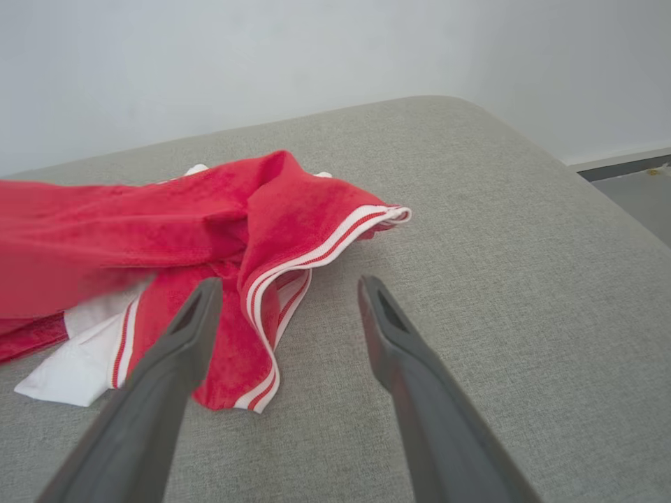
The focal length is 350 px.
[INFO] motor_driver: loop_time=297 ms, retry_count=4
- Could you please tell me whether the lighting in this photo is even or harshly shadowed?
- Fairly even and soft
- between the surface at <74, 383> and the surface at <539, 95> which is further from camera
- the surface at <539, 95>
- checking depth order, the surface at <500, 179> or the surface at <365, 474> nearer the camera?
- the surface at <365, 474>
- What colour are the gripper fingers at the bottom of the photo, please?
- Dark grey
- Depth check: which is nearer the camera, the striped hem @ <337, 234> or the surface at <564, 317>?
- the striped hem @ <337, 234>
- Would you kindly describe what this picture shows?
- A crumpled piece of fabric with striped edging lies on a table in front of a pale wall, with two dark gripper fingers reaching in from the bottom of the view.
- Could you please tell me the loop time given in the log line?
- 297 ms
